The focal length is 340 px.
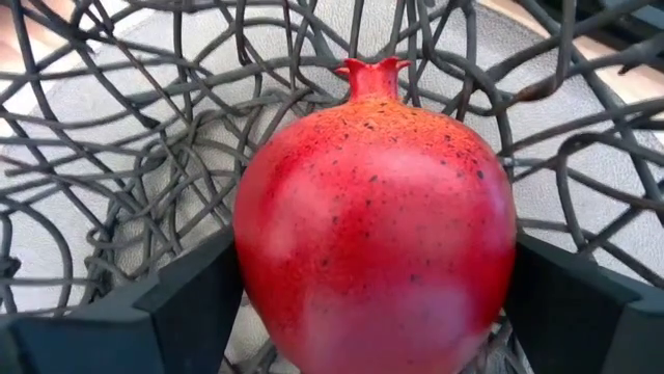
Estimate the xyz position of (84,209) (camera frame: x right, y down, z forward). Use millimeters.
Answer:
(-124, 12, 166)

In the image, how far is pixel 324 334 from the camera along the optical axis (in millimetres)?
72

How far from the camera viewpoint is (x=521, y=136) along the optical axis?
14.8 cm

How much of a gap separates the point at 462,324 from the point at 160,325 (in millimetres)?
62

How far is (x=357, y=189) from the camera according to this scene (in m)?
0.068

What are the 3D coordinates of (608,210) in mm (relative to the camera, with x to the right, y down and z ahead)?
(116, 11, 139)

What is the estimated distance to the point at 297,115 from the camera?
166 mm

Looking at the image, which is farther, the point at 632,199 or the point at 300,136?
the point at 632,199

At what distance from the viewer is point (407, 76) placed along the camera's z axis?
0.154 m

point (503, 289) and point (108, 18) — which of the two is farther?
point (108, 18)

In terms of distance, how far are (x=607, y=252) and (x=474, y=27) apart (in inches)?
4.22

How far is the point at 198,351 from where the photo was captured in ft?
0.246

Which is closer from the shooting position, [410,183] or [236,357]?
[410,183]

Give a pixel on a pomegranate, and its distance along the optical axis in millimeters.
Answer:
[376,241], 68 millimeters

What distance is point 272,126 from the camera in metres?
0.165

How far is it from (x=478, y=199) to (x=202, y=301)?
0.215 ft

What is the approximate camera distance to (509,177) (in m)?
0.143

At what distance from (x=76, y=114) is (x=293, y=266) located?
0.597 feet
